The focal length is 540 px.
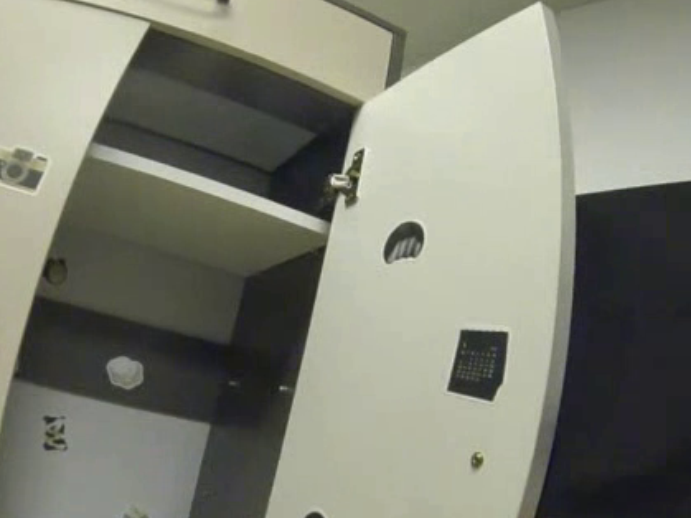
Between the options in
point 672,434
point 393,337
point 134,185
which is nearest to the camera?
point 393,337

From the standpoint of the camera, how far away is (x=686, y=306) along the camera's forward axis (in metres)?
0.958

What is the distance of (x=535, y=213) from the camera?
0.265 meters

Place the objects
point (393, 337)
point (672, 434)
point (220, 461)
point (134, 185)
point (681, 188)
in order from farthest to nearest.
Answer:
point (681, 188) → point (672, 434) → point (220, 461) → point (134, 185) → point (393, 337)

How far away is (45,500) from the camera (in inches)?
21.51

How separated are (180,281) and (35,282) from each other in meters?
0.381

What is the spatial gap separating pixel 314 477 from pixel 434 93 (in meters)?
0.348

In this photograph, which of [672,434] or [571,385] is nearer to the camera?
[672,434]

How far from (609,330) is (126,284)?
994 mm

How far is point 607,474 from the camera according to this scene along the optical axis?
0.910 metres

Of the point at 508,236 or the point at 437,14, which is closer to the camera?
the point at 508,236

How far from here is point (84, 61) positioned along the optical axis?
385mm

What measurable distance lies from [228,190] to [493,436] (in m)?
0.331

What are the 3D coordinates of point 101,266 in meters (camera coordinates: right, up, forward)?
(-0.327, -0.004, 0.658)

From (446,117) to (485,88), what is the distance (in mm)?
43

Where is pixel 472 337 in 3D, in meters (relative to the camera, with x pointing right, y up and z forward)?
(0.069, -0.046, 0.276)

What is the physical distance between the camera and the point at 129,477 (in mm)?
614

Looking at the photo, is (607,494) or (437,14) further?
(437,14)

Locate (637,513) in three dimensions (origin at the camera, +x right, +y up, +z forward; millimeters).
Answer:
(606, -530, 816)

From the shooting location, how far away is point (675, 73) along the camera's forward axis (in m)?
1.229

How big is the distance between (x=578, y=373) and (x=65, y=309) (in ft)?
3.383

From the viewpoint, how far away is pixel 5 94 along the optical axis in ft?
1.124

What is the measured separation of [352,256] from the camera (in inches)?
16.88
